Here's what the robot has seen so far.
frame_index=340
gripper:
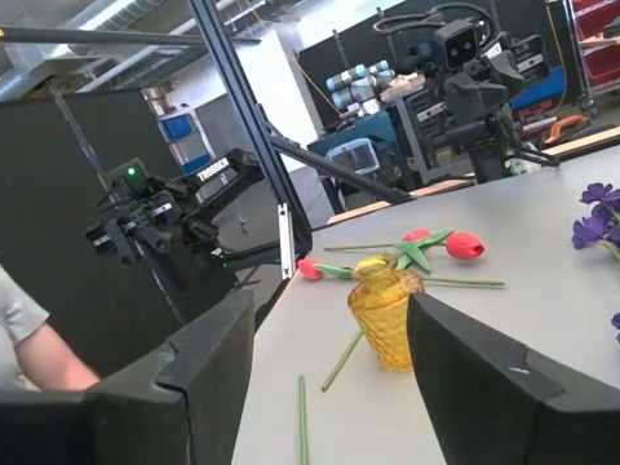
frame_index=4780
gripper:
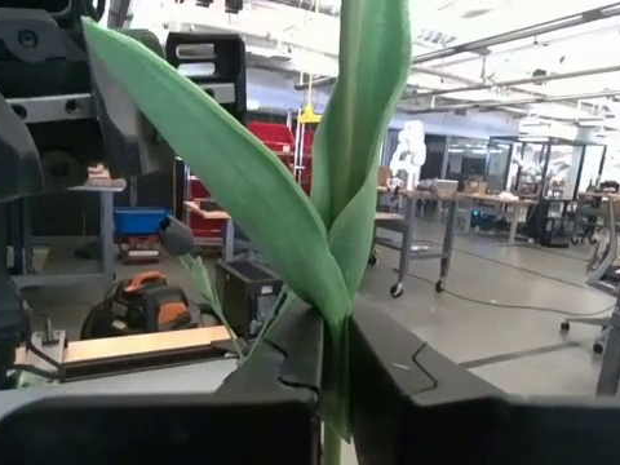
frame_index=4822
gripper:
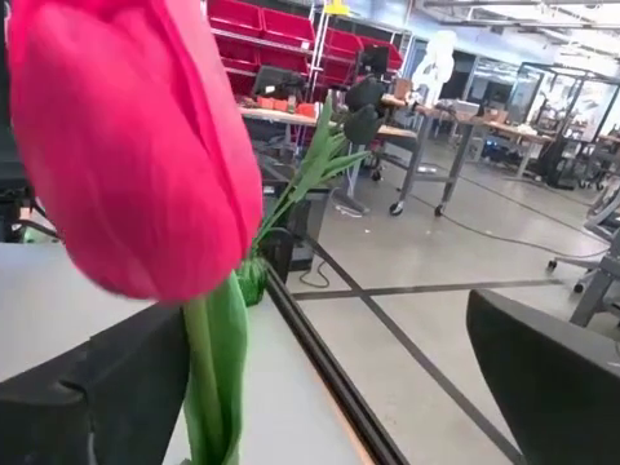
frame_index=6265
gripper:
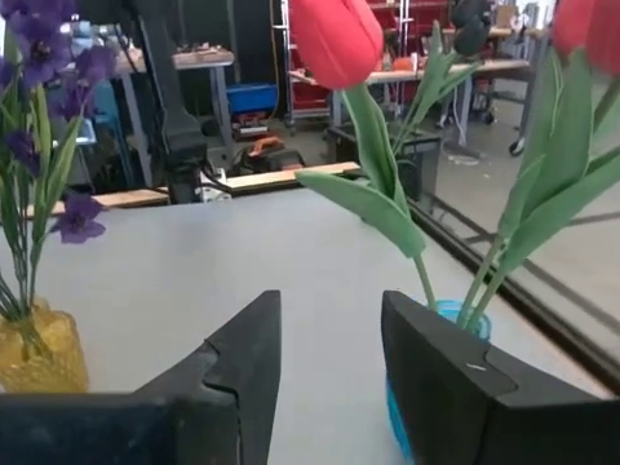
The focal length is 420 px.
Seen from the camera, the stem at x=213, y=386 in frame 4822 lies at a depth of ten centimetres.
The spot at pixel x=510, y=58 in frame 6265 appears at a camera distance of three hundred fifty centimetres.
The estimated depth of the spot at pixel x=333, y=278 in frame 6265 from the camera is fifty-five centimetres.
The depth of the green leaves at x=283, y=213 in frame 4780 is eight centimetres.
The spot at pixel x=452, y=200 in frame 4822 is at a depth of four hundred eighty-one centimetres.
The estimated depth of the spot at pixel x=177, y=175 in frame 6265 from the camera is seventy-two centimetres.
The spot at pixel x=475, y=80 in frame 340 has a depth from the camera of fifty-four centimetres.
